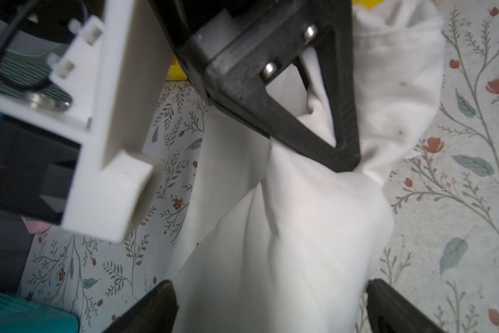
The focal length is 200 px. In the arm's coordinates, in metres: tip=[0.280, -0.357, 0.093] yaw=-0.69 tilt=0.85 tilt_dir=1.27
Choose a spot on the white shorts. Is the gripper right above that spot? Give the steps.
White shorts: at (292, 230)
Where the gripper would land: (307, 269)
Error right in the image: about 0.019 m (measured parallel to the ground, though from here the point appears left of the landing spot)
Error up in the image: about 0.024 m
Image right, in the arm's axes = (cos(yaw), sin(yaw)) = (cos(-0.69), sin(-0.69)) = (0.771, -0.637)
Image up, in the arm's axes = (-sin(yaw), cos(yaw)) = (0.637, 0.771)
Move = error right * image right + error up * image up = 0.019 * (0.771, -0.637) + 0.024 * (0.637, 0.771) = (0.030, 0.006) m
Goal = tip + move = (0.280, -0.357) + (0.030, 0.006) = (0.310, -0.351) m
Length of the move = sqrt(0.030^2 + 0.006^2) = 0.031 m
Lined up (within 0.02 m)? 0.031 >= 0.02, so no
